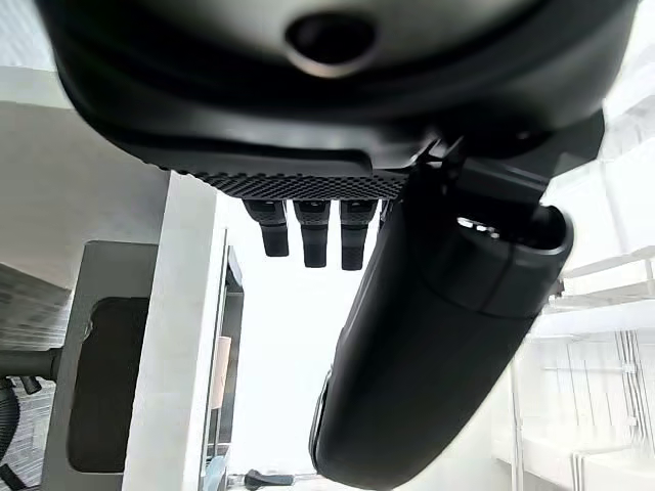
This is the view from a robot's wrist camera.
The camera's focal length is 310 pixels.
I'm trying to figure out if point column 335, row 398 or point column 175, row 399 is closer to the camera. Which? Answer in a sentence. That would be point column 335, row 398.
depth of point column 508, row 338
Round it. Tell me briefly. Estimated at 0.07 m.
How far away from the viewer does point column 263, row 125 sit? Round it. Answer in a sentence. The camera is 0.06 m from point column 263, row 125.
